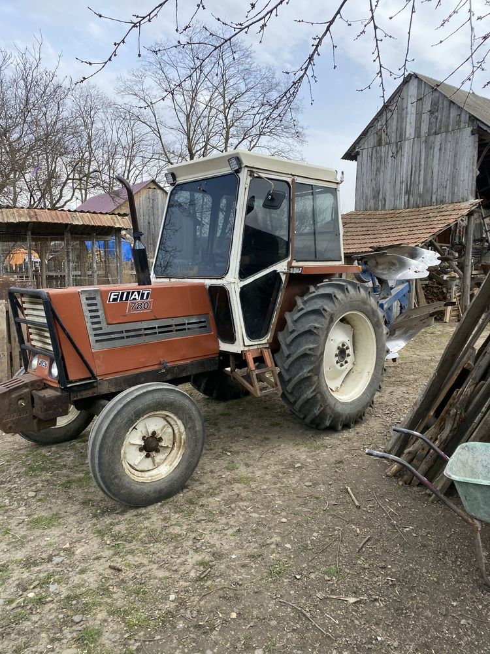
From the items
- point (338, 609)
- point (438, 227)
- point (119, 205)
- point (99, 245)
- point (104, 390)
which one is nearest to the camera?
point (338, 609)

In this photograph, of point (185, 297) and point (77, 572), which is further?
point (185, 297)

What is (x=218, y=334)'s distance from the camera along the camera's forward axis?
13.8 feet

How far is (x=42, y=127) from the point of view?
1433 cm

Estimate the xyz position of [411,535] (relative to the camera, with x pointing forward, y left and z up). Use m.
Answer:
(2.90, -1.06, -1.33)

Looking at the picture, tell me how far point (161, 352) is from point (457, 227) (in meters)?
12.3

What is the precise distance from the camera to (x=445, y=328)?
1108 centimetres

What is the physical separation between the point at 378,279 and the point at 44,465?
527cm

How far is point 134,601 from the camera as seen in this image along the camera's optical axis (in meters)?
2.43

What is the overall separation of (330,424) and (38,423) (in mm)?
2633

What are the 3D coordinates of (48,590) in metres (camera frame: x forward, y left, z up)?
(2.53, 1.09, -1.46)

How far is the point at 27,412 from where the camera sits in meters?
3.38

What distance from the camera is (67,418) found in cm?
439

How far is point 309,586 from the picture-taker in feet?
8.20

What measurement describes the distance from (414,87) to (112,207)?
1644 cm

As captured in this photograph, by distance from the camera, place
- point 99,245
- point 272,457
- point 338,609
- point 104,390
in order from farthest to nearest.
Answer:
1. point 99,245
2. point 272,457
3. point 104,390
4. point 338,609

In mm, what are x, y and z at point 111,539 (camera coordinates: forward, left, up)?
(2961, 871, -1386)

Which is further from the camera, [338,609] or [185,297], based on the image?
[185,297]

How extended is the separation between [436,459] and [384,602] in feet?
4.17

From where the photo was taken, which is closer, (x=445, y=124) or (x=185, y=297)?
(x=185, y=297)

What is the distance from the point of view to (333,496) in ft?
11.3

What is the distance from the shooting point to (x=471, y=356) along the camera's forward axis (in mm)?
3643

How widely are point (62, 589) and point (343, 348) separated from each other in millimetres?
3220
